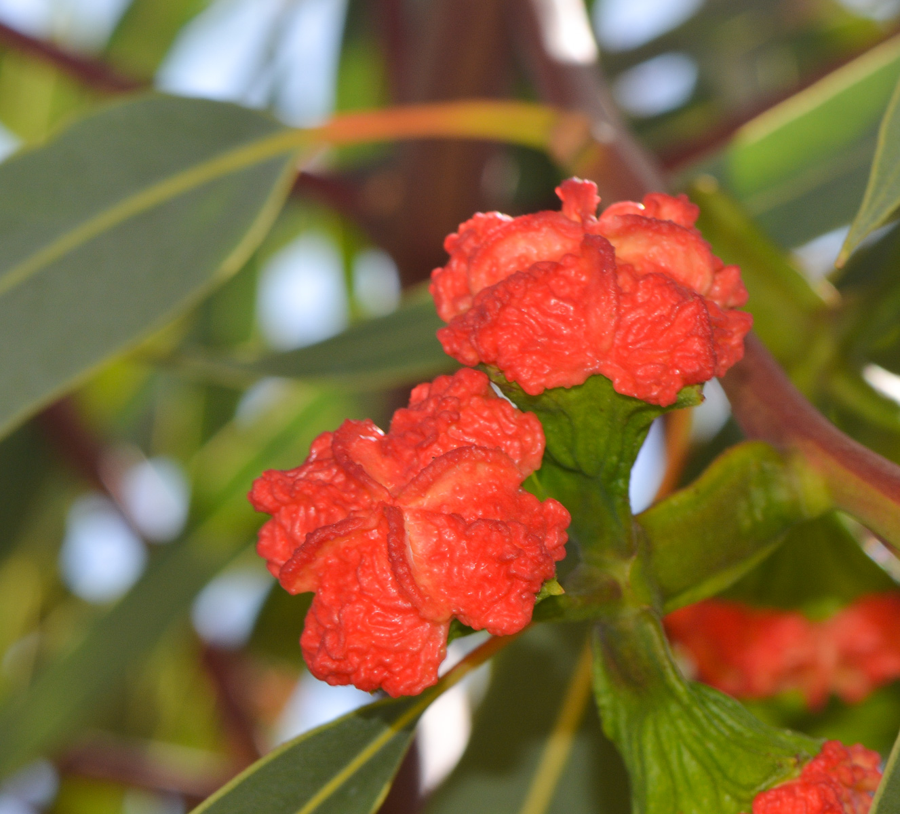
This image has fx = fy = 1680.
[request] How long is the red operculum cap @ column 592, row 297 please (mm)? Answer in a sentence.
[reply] The real-world length of the red operculum cap @ column 592, row 297 comes to approximately 33 millimeters.
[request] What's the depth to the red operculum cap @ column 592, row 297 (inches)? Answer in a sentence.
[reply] The z-distance from the camera to the red operculum cap @ column 592, row 297 is 6.8 inches.
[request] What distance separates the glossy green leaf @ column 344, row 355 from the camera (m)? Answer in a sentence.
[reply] Looking through the camera, the glossy green leaf @ column 344, row 355 is about 0.264 meters away.
